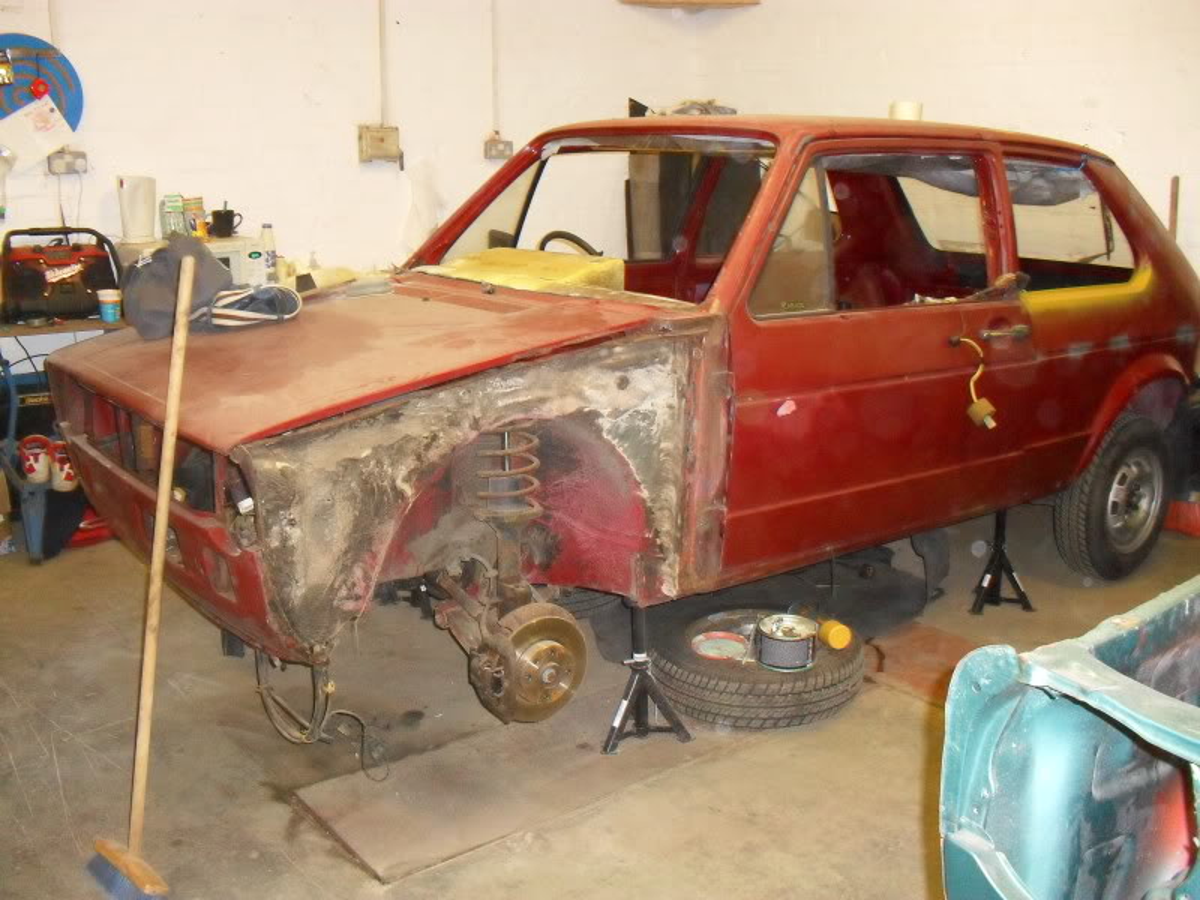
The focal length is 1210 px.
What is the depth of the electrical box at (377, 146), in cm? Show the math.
Edge pixels: (357, 143), (400, 143)
Actual size ≈ 19.6 cm
Size in pixels = 400 - 357 = 43 px
Depth = focal length · actual size / size in pixels = 1210 · 19.6 / 43 = 551.5 cm
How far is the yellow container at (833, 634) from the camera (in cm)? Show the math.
Edge pixels: (817, 634), (853, 634)
Actual size ≈ 9.5 cm
Size in pixels = 853 - 817 = 36 px
Depth = focal length · actual size / size in pixels = 1210 · 9.5 / 36 = 319.3 cm
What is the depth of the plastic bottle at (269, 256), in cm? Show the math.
Edge pixels: (265, 223), (273, 282)
Actual size ≈ 23.8 cm
Size in pixels = √((273 - 265)² + (282 - 223)²) = 60 px
Depth = focal length · actual size / size in pixels = 1210 · 23.8 / 60 = 480.0 cm
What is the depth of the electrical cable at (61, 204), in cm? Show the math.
Edge pixels: (58, 176), (63, 226)
Actual size ≈ 19.3 cm
Size in pixels = √((63 - 58)² + (226 - 176)²) = 50 px
Depth = focal length · actual size / size in pixels = 1210 · 19.3 / 50 = 467.1 cm
